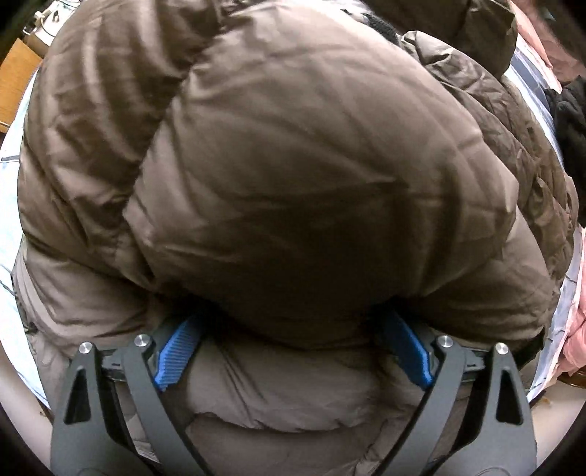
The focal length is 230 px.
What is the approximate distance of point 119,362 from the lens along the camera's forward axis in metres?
0.06

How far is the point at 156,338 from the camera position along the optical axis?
7.5cm

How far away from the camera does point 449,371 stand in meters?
0.05

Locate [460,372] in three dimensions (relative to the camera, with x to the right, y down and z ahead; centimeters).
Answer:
(6.1, 5.0, 5.3)

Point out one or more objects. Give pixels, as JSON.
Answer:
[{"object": "large brown puffer jacket", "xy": [293, 175]}]

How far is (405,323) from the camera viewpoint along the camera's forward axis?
0.09 m

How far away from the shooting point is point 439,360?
65mm

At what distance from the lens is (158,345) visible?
0.07m

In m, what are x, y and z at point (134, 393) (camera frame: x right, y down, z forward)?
(-0.050, 0.050, 0.044)

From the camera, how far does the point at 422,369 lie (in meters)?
0.06

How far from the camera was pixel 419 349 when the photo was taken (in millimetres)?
71
